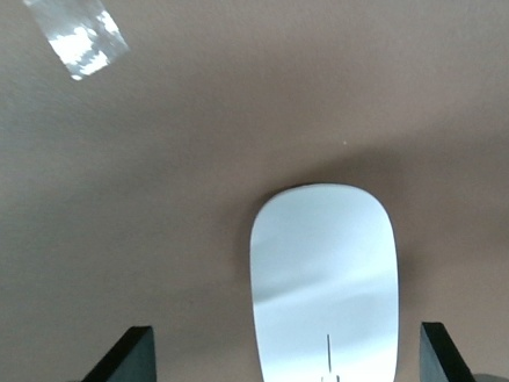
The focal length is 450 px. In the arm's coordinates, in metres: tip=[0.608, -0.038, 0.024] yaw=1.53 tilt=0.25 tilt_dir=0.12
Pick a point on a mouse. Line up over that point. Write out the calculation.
Mouse: at (322, 245)
Where the gripper would land: (290, 301)
Error right in the image ~ 0.014 m
Error up in the image ~ 0.024 m
Image right, in the arm's axes = (cos(yaw), sin(yaw)) = (cos(1.53), sin(1.53)) = (0.041, 0.999)
Image up, in the arm's axes = (-sin(yaw), cos(yaw)) = (-0.999, 0.041)
Move = error right * image right + error up * image up = 0.014 * (0.041, 0.999) + 0.024 * (-0.999, 0.041) = (-0.023, 0.015) m
New position = tip + move = (0.608, -0.038) + (-0.023, 0.015) = (0.585, -0.023) m
Length of the move = sqrt((-0.023)**2 + 0.015**2) = 0.027 m
Lined up before the move (within 0.02 m)? 0.027 >= 0.02, so no
